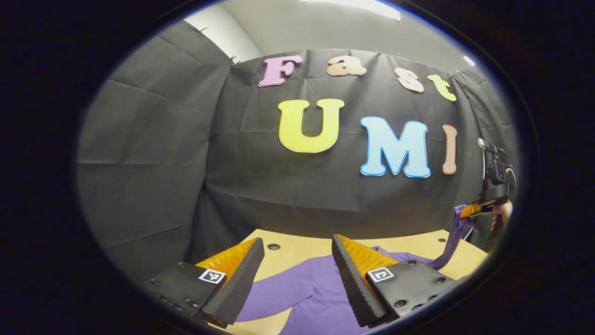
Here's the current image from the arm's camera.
pixel (280, 245) compared to pixel (206, 201), nearer: pixel (280, 245)
camera range to pixel (356, 69): 0.712 m
pixel (355, 181) depth estimate: 0.671 m
pixel (231, 217) depth estimate: 0.809 m
pixel (336, 199) camera range: 0.686 m
